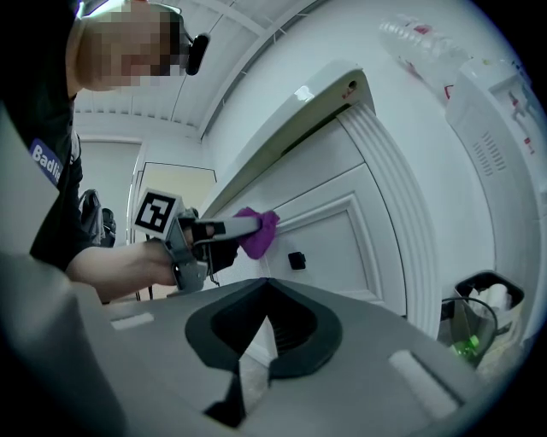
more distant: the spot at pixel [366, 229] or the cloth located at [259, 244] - the cloth located at [259, 244]
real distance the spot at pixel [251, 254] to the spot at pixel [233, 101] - 203 centimetres
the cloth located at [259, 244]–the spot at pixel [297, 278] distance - 10 centimetres
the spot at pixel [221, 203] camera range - 40 centimetres
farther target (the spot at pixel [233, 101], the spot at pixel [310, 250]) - the spot at pixel [233, 101]
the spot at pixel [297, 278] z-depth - 23 centimetres
